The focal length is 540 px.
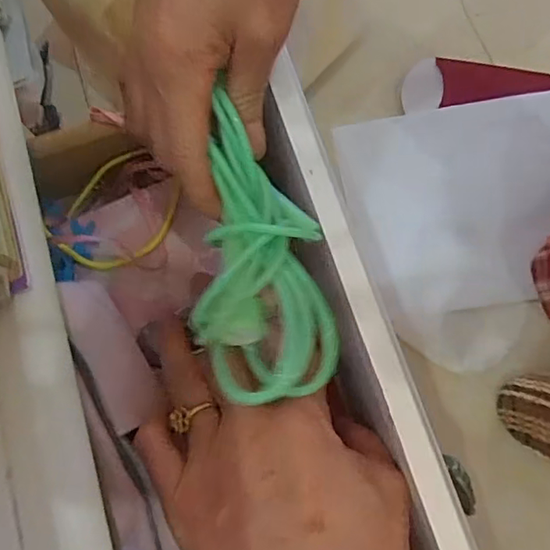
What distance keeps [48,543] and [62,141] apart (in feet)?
0.684

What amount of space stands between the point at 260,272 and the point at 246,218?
32 millimetres

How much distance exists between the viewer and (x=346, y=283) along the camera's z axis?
239mm

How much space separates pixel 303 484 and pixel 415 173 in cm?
39.9

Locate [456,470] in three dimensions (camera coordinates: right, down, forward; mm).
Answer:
(95, 102, 291)

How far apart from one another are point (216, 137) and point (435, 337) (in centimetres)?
34.7

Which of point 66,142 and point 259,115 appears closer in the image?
point 259,115

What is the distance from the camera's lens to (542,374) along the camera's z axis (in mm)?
497

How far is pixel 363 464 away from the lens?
0.227 metres

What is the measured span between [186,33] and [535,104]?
469 millimetres

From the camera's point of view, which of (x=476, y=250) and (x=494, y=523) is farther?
(x=476, y=250)

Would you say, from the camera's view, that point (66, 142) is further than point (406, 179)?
No

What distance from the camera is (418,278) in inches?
20.49

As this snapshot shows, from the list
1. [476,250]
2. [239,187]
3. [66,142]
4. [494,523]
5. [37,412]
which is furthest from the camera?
[476,250]

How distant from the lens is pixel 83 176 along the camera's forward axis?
1.161ft

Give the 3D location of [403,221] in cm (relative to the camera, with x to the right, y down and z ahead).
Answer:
(12.6, -5.3, 53.1)

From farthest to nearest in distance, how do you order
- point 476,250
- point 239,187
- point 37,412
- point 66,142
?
point 476,250 > point 66,142 > point 239,187 > point 37,412

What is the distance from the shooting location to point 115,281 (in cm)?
30.3

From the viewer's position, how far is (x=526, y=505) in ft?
1.560

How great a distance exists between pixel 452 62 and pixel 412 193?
6.22 inches

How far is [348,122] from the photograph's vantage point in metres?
0.562

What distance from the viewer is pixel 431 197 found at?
53.6cm

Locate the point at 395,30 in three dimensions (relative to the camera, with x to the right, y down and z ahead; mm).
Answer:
(136, -275, 599)
